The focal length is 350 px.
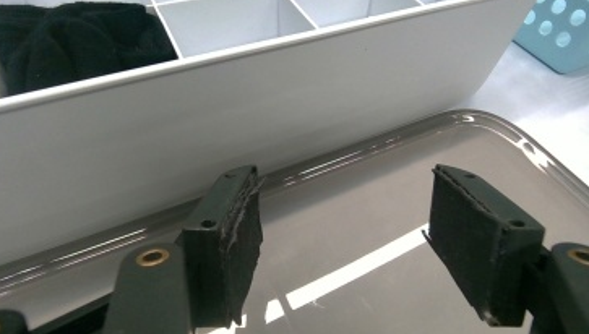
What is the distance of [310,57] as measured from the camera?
0.404ft

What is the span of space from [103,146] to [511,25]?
7.28 inches

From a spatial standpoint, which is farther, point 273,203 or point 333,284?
point 273,203

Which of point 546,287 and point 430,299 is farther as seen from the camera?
point 430,299

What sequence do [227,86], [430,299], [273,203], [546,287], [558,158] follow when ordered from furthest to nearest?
[558,158] > [273,203] > [430,299] > [227,86] > [546,287]

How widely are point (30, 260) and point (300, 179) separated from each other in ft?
0.38

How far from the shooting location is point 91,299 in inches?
5.36

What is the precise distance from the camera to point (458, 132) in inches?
7.78

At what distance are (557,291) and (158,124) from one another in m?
0.11

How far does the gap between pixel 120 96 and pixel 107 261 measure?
7.7cm

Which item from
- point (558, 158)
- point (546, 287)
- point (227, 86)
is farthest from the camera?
point (558, 158)

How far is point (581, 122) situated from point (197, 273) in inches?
9.76

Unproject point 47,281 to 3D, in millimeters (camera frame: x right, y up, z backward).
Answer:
(-96, -45, -140)

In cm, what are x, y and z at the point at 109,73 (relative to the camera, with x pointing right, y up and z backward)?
(-6.7, 3.4, -13.2)

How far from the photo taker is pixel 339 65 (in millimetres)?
133

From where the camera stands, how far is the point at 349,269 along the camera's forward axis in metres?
0.15

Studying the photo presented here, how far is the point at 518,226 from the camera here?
6.9 cm

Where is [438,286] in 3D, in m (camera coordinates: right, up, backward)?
(0.060, -0.050, -0.143)

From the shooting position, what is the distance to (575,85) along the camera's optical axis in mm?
234

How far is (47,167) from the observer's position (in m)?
0.11

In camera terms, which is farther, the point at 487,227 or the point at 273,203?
the point at 273,203

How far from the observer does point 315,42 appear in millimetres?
119

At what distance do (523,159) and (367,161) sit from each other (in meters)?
0.09
